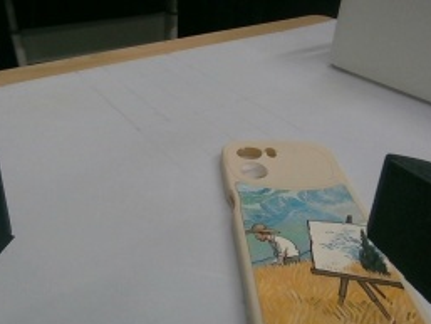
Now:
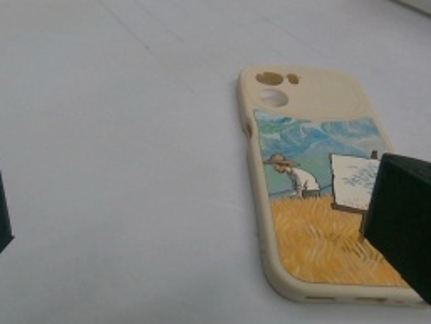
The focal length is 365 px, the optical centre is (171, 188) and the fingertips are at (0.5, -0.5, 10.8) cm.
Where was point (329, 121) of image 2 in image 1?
[306, 190]
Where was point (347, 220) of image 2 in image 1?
[327, 284]
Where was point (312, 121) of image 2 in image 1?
[290, 191]
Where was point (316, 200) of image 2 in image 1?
[296, 266]
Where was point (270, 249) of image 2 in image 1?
[255, 315]
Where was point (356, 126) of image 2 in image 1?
[331, 193]
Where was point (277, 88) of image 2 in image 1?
[257, 161]
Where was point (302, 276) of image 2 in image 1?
out of view
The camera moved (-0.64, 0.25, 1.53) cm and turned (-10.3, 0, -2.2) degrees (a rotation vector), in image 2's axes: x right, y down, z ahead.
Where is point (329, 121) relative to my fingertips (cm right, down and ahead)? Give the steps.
Match in image 1: (306, 190)
Lens distortion: small
With the camera's turn undone = (306, 190) rotated by (10.3, 0, 2.2) degrees = (309, 129)
Disparity in x = 309 - 329 = -20 px
Pixels from centre = 309 - 171 = 138 px
Depth = (focal length × move right - pixels from centre × move ahead) / disparity = (365 × (-0.64) - 138 × 1.53) / (-20) = (-233.6 - 211.14) / (-20) = -444.74 / (-20) = 22.2 cm
Right of the camera = (x - centre x) × depth / focal length = (329 - 171) × 22.2 / 365 = 9.6 cm
Down from the camera = (y - centre y) × depth / focal length = (121 - 188) × 22.2 / 365 = -4.1 cm
From the fingertips = (right, down, depth) - fingertips = (9.6, -4.1, 22.2) - (0.5, -0.5, 10.8) = (9.1, -3.6, 11.4) cm
Between the fingers? no
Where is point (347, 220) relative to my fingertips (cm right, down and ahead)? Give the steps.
Match in image 1: (327, 284)
Lens distortion: small
With the camera's turn undone = (327, 284) rotated by (10.3, 0, 2.2) degrees = (320, 222)
Disparity in x = 320 - 347 = -27 px
Pixels from centre = 320 - 171 = 149 px
Depth = (focal length × move right - pixels from centre × move ahead) / disparity = (365 × (-0.64) - 149 × 1.53) / (-27) = (-233.6 - 227.97) / (-27) = -461.57 / (-27) = 17.1 cm
Right of the camera = (x - centre x) × depth / focal length = (347 - 171) × 17.1 / 365 = 8.2 cm
Down from the camera = (y - centre y) × depth / focal length = (220 - 188) × 17.1 / 365 = 1.5 cm
From the fingertips = (right, down, depth) - fingertips = (8.2, 1.5, 17.1) - (0.5, -0.5, 10.8) = (7.7, 2.0, 6.3) cm
Between the fingers? no
